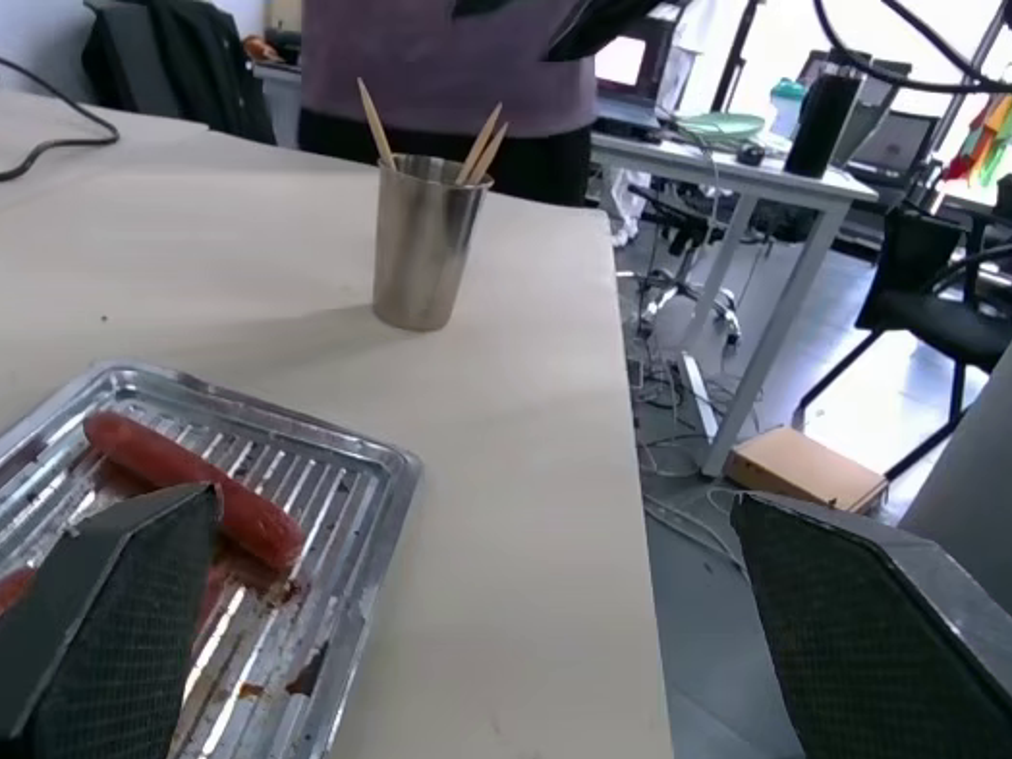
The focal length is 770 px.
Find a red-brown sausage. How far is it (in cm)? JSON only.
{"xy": [255, 522], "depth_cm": 24.9}
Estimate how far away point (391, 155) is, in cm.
43.8
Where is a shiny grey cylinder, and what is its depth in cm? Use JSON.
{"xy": [427, 213], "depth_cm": 41.0}
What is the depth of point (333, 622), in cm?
22.6
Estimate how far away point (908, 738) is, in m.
0.068
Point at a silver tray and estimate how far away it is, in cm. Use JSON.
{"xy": [252, 744], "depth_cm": 19.0}
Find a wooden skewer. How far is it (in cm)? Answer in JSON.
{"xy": [466, 174], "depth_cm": 44.1}
